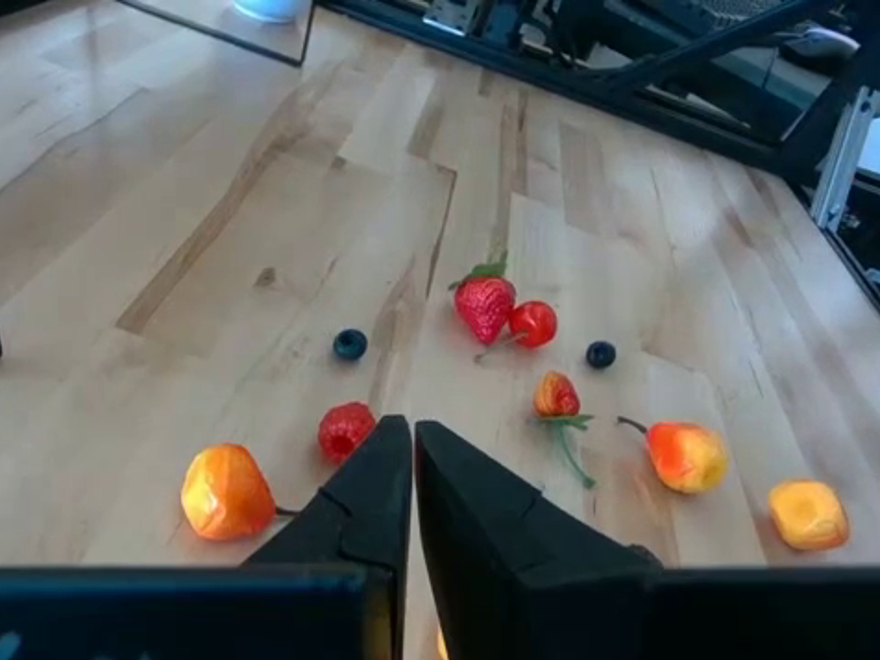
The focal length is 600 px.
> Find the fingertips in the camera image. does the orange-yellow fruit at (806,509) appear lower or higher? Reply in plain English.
The orange-yellow fruit at (806,509) is lower in the camera image.
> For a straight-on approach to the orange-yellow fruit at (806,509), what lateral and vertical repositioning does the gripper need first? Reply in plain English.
Move 193 mm to the right and 109 mm down to align with the orange-yellow fruit at (806,509).
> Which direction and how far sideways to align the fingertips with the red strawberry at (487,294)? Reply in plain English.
It's 58 mm to the right.
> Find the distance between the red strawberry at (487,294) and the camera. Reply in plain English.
I'd say 323 mm.
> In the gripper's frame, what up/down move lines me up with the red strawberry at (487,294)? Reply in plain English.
For the arm to point straight at the red strawberry at (487,294), its up/down shift in the end effector's frame is 33 mm down.
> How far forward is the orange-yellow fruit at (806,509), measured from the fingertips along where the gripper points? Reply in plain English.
Looks like 131 mm.
